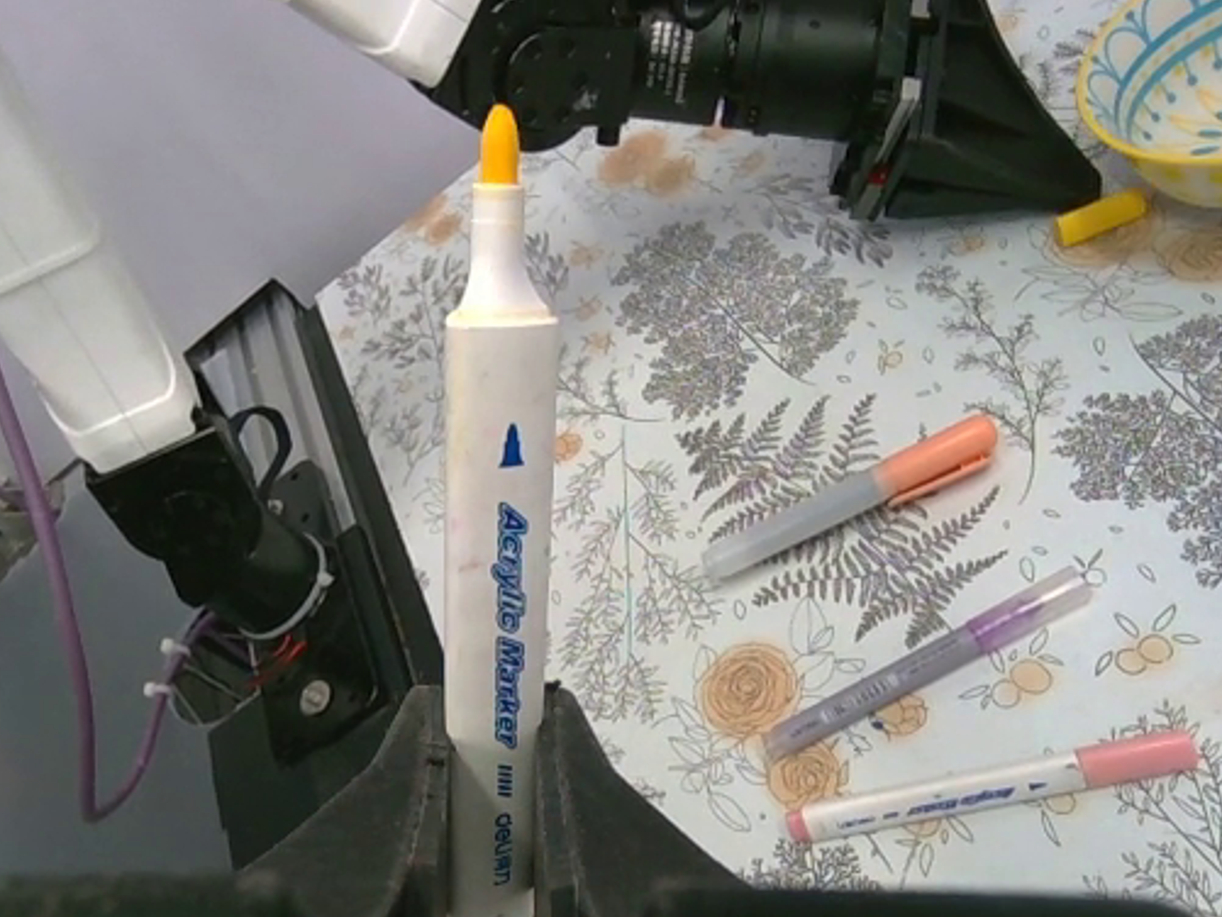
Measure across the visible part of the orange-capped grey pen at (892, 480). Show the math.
True span ≈ 11.6 cm
Edges: (706, 567), (996, 433)
Apparent span = sqrt((996 - 706)^2 + (567 - 433)^2) = 319 px
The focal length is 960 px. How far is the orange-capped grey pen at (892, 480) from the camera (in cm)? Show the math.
Depth = focal length * true span / apparent span = 960 * 11.6 / 319 = 34.9 cm
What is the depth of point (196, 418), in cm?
42.3
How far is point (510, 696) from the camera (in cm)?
11.7
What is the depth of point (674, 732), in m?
0.379
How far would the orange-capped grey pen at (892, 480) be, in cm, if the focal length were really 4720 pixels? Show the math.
Depth = focal length * true span / apparent span = 4720 * 11.6 / 319 = 171.6 cm
